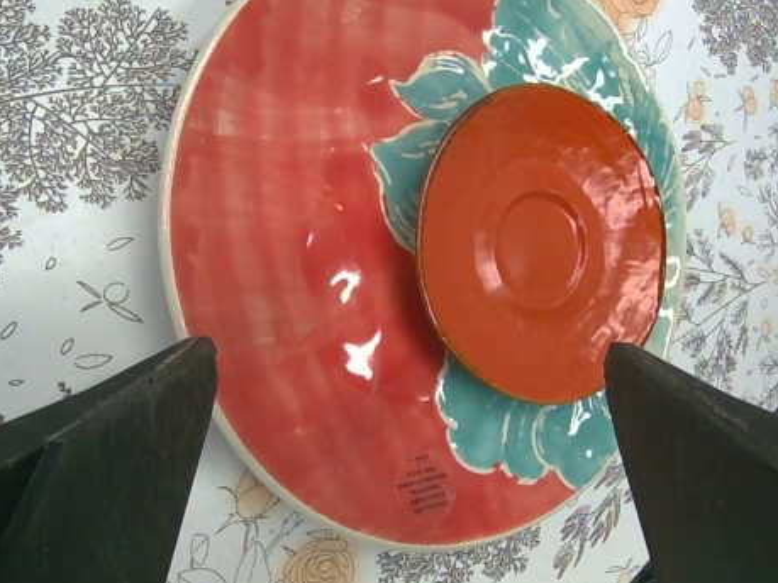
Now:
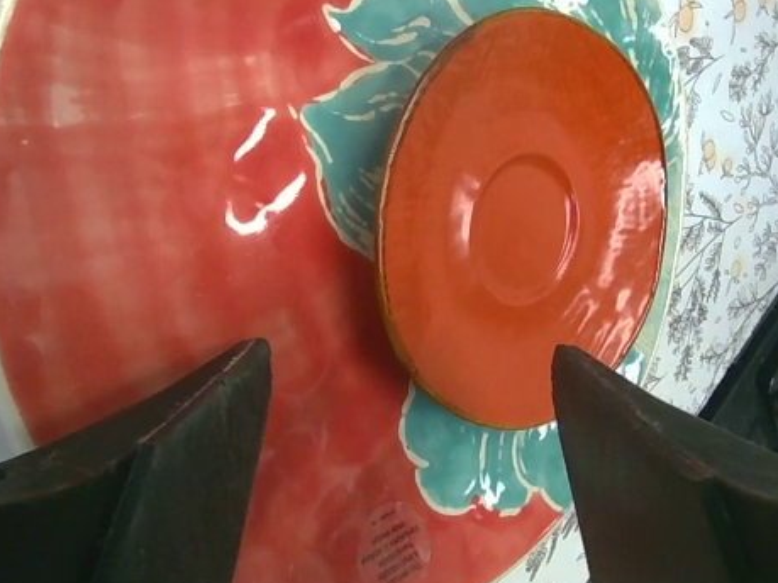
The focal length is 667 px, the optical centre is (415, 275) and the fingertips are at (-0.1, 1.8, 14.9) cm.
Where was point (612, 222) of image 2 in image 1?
[616, 251]
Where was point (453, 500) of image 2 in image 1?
[477, 461]
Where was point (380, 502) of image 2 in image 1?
[416, 446]
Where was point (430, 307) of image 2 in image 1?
[462, 299]
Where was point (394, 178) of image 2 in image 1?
[429, 199]
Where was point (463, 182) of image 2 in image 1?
[487, 207]
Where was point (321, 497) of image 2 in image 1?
[369, 429]
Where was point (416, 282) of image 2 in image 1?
[449, 277]
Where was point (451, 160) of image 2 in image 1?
[477, 189]
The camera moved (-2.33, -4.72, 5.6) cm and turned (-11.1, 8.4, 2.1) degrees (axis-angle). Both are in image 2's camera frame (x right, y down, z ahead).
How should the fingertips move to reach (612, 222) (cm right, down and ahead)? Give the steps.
Same point in image 1: (616, 251)
Lens distortion: small
With the camera's turn undone = (616, 251) rotated by (11.1, -8.4, -2.1) degrees = (513, 116)
Disparity in y = 116 - 222 = -106 px
Pixels from centre = 116 - 275 = -159 px
Depth = (focal length * move down - pixels from centre * move ahead) / disparity = (667 * (-4.72) - (-159) * 5.6) / (-106) = (-3148.24 - (-890.4)) / (-106) = -2257.84 / (-106) = 21.3 cm
Right of the camera = (x - centre x) * depth / focal length = (612 - 415) * 21.3 / 667 = 6.3 cm
Down from the camera = (y - centre y) * depth / focal length = (222 - 275) * 21.3 / 667 = -1.7 cm
From the fingertips = (right, down, depth) - fingertips = (6.3, -1.7, 21.3) - (-0.1, 1.8, 14.9) = (6.4, -3.5, 6.4) cm
Would the fingertips close on that exact spot? no
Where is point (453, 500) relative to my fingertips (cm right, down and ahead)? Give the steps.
Same point in image 1: (477, 461)
Lens distortion: small
With the camera's turn undone = (477, 461) rotated by (11.1, -8.4, -2.1) degrees = (382, 326)
Disparity in y = 326 - 500 = -174 px
Pixels from centre = 326 - 275 = 51 px
Depth = (focal length * move down - pixels from centre * move ahead) / disparity = (667 * (-4.72) - 51 * 5.6) / (-174) = (-3148.24 - 285.6) / (-174) = -3433.84 / (-174) = 19.7 cm
Right of the camera = (x - centre x) * depth / focal length = (453 - 415) * 19.7 / 667 = 1.1 cm
Down from the camera = (y - centre y) * depth / focal length = (500 - 275) * 19.7 / 667 = 6.6 cm
From the fingertips = (right, down, depth) - fingertips = (1.1, 6.6, 19.7) - (-0.1, 1.8, 14.9) = (1.2, 4.8, 4.8) cm
Would the fingertips close on that exact spot? no
